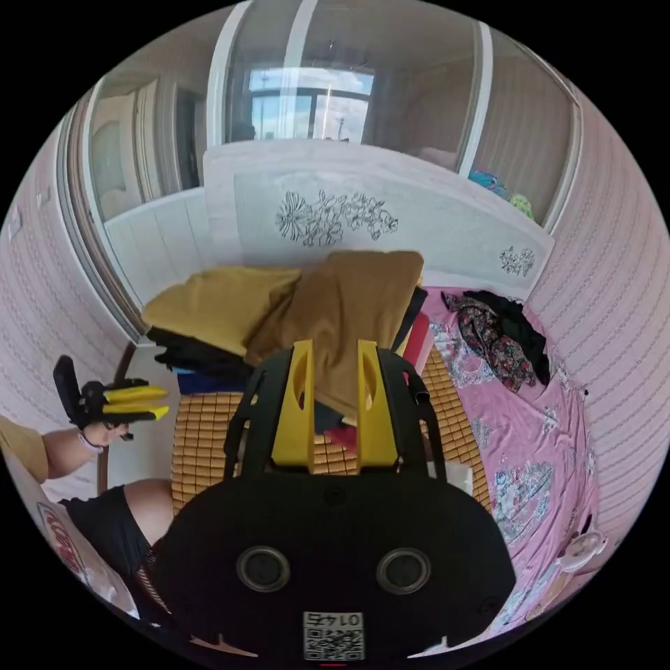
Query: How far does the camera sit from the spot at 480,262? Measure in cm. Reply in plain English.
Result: In this image, the depth of the spot at 480,262 is roughly 72.7 centimeters.
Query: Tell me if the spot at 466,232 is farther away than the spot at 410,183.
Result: yes
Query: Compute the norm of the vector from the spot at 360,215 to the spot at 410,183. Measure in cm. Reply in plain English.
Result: The distance of the spot at 360,215 from the spot at 410,183 is about 21.4 centimeters.
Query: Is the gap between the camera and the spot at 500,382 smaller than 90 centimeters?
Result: yes
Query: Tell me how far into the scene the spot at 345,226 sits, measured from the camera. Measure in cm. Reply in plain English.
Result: From the viewpoint of this photo, the spot at 345,226 is 58.4 centimeters away.
